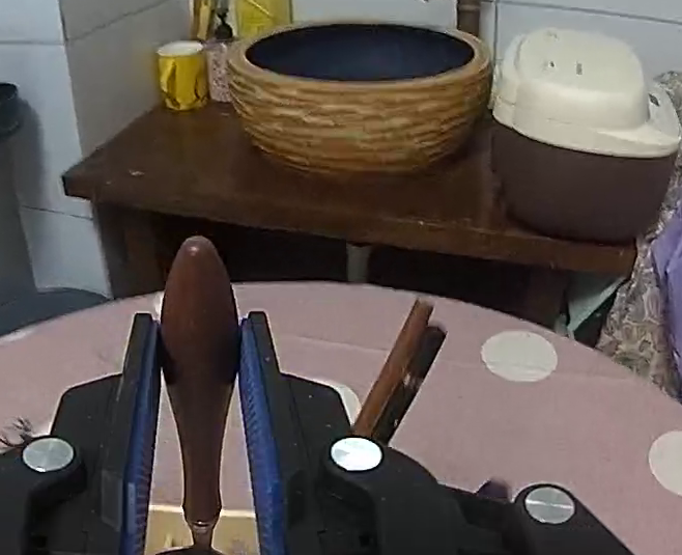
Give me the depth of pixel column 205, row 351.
Pixel column 205, row 351 sits about 11.6 centimeters away.
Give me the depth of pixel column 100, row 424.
Pixel column 100, row 424 sits about 8.9 centimeters away.
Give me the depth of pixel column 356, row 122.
Pixel column 356, row 122 sits about 74.4 centimeters away.
